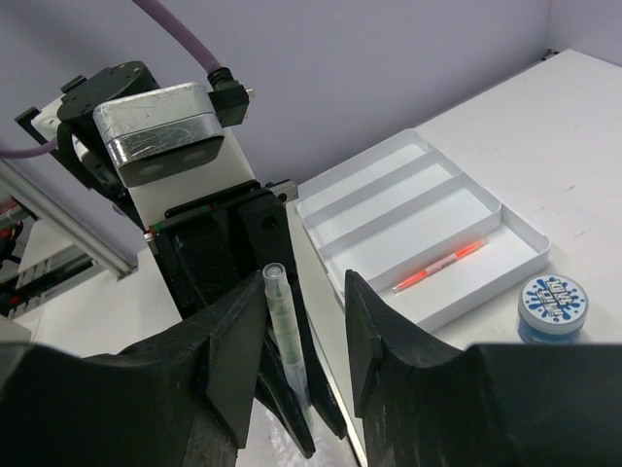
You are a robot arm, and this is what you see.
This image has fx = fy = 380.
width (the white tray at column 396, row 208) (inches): 10.7
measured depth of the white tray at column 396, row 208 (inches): 24.0
